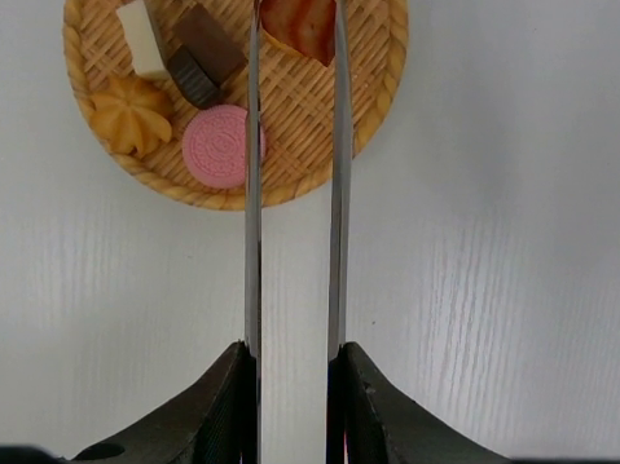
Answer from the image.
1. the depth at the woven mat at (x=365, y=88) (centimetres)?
25.8
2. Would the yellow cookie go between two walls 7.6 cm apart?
Yes.
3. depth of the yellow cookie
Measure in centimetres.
25.5
